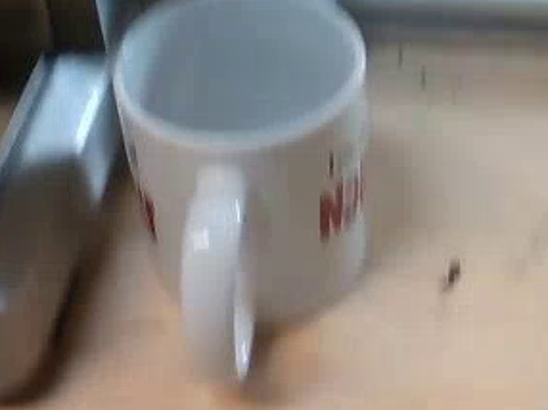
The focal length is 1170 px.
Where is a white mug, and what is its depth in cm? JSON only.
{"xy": [238, 79], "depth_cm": 41.2}
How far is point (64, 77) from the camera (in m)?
0.43
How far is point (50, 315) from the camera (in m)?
0.39
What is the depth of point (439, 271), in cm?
41.5
